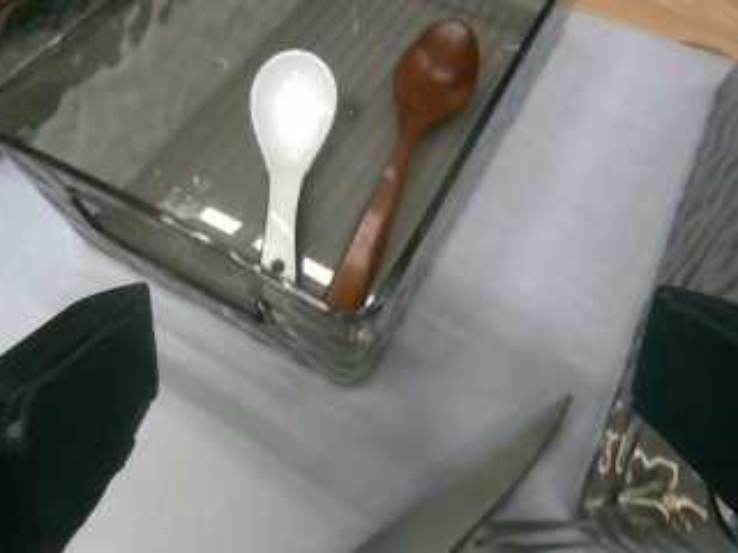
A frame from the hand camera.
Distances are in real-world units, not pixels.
The vector from the point at x=270, y=247 to the point at x=31, y=120 has a length of four inches.
The 3D distance between the point at x=736, y=482 and the point at x=690, y=252 comes to six inches.
Of the point at x=690, y=252 and the point at x=626, y=256, the more distant from the viewpoint is the point at x=626, y=256.
The distance between the lens and the point at x=201, y=197 is nine inches.
Comparing how far the point at x=736, y=482 and the point at x=607, y=238 are from the camera, the nearer is the point at x=736, y=482.
